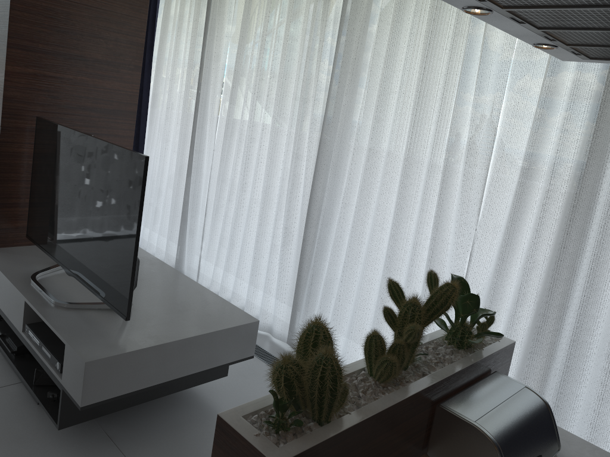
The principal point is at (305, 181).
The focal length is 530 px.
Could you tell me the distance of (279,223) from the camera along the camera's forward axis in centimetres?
354

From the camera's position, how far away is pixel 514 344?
5.45ft

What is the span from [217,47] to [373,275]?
215 centimetres

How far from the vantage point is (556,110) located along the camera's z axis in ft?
7.55

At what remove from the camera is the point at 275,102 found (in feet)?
11.5

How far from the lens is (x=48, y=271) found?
9.12 ft

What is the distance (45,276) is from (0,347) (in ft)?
1.37

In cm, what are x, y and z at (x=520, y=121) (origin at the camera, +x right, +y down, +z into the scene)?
(98, -27, 240)

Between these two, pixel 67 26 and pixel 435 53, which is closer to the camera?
pixel 435 53

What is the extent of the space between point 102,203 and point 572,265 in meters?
2.07

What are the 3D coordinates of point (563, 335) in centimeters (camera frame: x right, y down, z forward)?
(111, 66, 227)

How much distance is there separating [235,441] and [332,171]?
2.19 metres

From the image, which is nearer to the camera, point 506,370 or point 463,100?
point 506,370

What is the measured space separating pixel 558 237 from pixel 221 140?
251cm

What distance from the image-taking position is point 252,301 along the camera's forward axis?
3.71 meters

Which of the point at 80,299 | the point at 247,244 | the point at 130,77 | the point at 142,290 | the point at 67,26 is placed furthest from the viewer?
the point at 247,244

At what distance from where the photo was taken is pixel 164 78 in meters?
4.59

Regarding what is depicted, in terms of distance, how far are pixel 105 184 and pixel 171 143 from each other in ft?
7.23

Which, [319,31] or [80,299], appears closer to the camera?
[80,299]

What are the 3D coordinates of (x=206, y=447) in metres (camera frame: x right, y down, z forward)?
(-0.45, 1.21, 2.39)

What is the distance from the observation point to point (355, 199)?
310cm

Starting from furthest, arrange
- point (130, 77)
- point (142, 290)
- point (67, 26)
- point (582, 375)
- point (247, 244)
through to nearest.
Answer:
point (247, 244)
point (130, 77)
point (67, 26)
point (142, 290)
point (582, 375)

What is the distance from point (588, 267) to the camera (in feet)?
7.14
